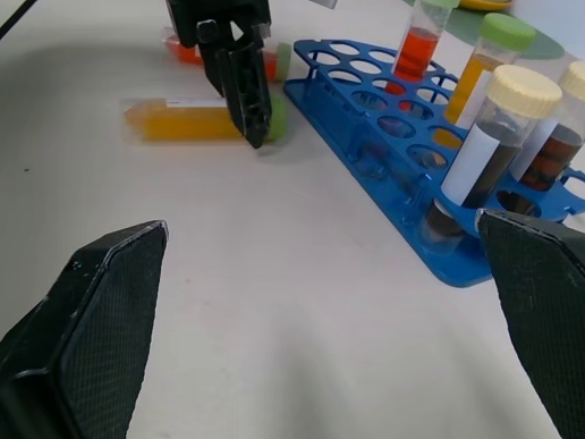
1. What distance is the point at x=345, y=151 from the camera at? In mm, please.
The camera is separated from the point at x=345, y=151 by 335 mm.
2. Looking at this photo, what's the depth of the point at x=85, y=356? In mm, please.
The estimated depth of the point at x=85, y=356 from the camera is 61 mm.
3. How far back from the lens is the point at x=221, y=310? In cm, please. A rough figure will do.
The point at x=221, y=310 sits 22 cm from the camera.
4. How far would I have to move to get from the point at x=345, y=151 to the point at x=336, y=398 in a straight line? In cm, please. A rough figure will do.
The real-world distance between the point at x=345, y=151 and the point at x=336, y=398 is approximately 19 cm.
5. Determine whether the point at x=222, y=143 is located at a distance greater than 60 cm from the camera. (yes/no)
No.
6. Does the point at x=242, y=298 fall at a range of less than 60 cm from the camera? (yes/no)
Yes.
